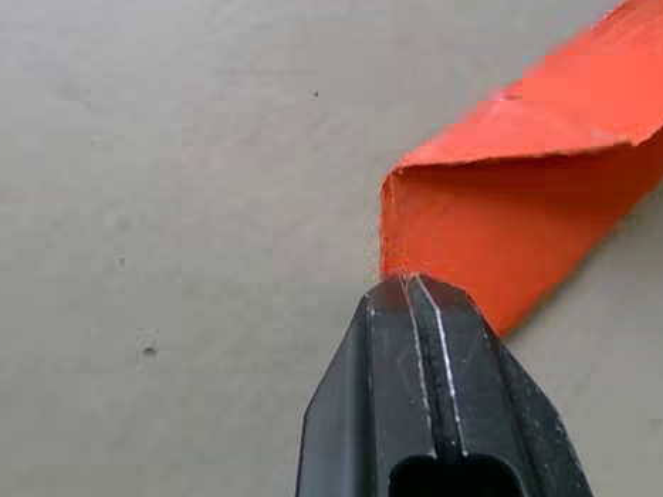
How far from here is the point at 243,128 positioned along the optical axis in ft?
0.390

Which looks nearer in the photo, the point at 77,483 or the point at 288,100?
the point at 77,483

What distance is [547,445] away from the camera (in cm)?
6.0

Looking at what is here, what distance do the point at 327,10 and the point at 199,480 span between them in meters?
0.108

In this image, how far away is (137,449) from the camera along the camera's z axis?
88 mm

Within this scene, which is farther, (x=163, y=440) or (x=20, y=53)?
(x=20, y=53)

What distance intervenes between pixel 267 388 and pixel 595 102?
9.7cm

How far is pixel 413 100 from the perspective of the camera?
0.125m

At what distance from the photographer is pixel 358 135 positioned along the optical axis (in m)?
0.120

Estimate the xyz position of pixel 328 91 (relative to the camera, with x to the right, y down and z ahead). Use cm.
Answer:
(-0.1, -3.5, 12.5)

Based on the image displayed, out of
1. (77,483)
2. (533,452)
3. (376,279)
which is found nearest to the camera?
(533,452)

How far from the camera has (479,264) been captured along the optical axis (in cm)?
11.0

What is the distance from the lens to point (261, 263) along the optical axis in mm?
105

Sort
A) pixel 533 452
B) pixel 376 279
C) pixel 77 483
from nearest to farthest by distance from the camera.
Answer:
pixel 533 452 < pixel 77 483 < pixel 376 279

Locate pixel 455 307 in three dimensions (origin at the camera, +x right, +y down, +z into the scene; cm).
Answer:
(1.7, 0.8, 7.7)

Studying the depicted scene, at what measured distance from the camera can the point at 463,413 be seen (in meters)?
0.060

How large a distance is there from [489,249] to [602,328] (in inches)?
1.10

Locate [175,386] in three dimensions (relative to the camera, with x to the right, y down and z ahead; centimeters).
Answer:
(-2.6, 2.3, 9.3)

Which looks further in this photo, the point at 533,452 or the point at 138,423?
the point at 138,423

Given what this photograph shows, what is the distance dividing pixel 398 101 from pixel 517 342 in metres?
0.058

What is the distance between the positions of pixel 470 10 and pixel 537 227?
63mm

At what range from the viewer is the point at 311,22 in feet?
0.441

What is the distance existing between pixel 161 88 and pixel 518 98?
78 millimetres
